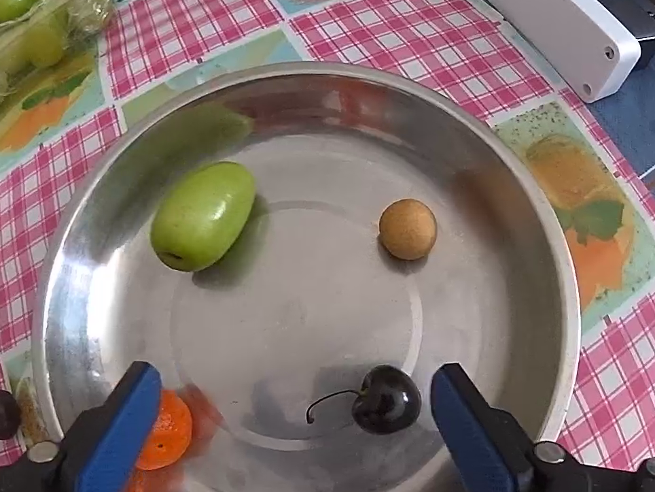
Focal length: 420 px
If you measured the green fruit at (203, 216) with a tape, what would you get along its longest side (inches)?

2.2 inches.

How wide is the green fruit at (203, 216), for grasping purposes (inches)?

1.5 inches.

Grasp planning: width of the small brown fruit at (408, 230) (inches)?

1.0 inches.

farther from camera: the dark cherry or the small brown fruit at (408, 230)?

The small brown fruit.

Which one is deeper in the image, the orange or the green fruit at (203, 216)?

The green fruit.

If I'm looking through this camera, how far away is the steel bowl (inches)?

5.2 inches.

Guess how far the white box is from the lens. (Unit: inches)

7.2 inches.

